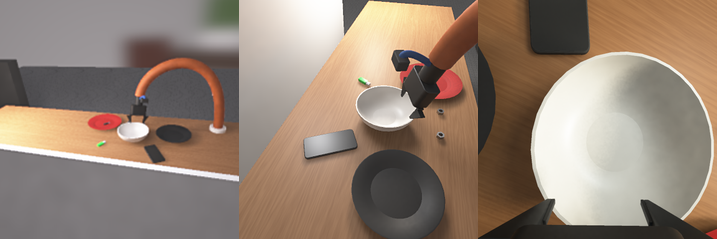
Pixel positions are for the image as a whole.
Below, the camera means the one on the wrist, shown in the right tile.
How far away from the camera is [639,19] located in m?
0.24

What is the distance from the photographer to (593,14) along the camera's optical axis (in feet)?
0.76

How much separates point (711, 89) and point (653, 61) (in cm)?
12.8

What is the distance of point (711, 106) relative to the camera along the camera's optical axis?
255 millimetres

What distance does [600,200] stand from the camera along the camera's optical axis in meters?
0.20

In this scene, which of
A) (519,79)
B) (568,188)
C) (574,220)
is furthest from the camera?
(519,79)

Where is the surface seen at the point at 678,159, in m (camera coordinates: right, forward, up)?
(0.094, 0.215, -0.047)

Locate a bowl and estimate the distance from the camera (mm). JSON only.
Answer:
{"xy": [621, 141], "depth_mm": 224}

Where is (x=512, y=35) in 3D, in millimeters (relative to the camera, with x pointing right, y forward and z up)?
(-99, 213, 97)

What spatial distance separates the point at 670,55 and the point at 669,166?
147 millimetres

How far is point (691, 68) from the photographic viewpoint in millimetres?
253

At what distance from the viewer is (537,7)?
212 mm

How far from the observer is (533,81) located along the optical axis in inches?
8.42

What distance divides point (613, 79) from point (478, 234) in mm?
221

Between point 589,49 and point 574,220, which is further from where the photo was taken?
point 589,49

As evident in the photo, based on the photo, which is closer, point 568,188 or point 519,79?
point 568,188

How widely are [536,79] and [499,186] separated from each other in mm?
126

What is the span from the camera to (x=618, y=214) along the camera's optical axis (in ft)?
0.64
